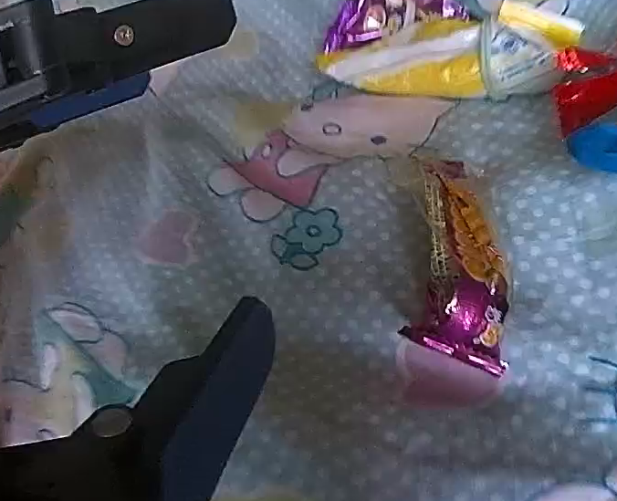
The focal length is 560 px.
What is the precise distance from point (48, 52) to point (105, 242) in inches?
5.61

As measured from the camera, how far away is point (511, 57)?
20.8cm

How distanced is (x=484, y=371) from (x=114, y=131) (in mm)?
240

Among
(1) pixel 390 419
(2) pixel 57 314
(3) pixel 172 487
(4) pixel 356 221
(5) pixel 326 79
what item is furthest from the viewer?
(5) pixel 326 79

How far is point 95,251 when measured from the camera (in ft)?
0.780

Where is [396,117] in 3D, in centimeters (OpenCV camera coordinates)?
(3.7, -5.7, 23.5)

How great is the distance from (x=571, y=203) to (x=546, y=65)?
0.213 feet

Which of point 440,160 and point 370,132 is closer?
point 440,160

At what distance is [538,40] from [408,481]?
16.8 cm

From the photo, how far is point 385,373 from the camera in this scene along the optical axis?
0.172 meters

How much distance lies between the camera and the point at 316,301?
19.2cm

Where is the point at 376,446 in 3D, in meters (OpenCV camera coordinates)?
(0.016, 0.055, 0.149)

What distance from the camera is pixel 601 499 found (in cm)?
12.3

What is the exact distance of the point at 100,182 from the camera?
27.2cm

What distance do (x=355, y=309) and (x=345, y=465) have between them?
58 mm

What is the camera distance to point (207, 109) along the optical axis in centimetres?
28.3

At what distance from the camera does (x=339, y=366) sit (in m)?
0.177

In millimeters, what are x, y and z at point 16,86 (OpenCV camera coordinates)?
(-65, -31, 106)

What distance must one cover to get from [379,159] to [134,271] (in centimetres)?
10.9

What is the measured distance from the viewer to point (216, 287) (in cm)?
20.5

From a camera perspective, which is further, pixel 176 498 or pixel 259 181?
pixel 259 181

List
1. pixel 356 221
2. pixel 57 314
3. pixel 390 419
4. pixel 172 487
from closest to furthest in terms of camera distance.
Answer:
pixel 172 487
pixel 390 419
pixel 356 221
pixel 57 314

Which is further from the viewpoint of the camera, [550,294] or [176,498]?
[550,294]
